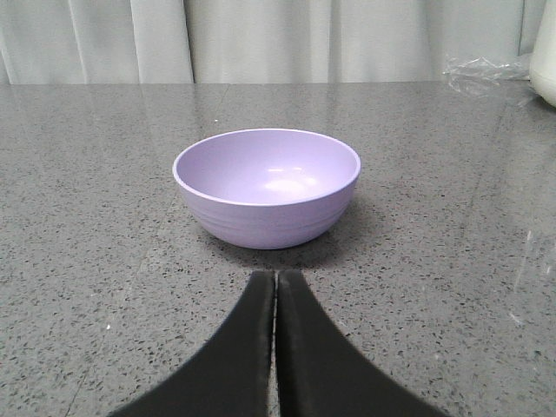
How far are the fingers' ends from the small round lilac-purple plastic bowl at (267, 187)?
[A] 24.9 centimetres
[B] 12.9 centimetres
A
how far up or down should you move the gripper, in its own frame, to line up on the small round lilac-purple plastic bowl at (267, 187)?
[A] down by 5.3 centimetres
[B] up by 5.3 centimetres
A
